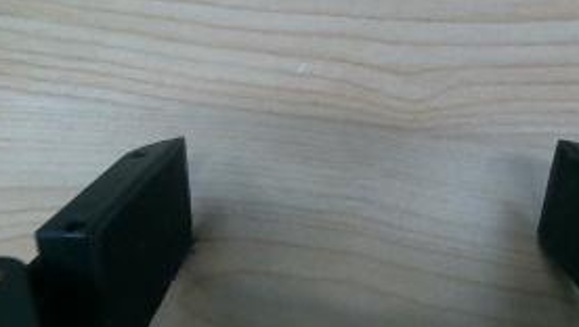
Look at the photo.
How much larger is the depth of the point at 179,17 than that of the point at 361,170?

0.025 m.

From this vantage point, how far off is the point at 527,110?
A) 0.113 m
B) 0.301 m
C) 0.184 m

A)

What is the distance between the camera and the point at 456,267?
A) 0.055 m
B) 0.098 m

B)

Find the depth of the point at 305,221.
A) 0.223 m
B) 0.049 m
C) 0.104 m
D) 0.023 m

C)

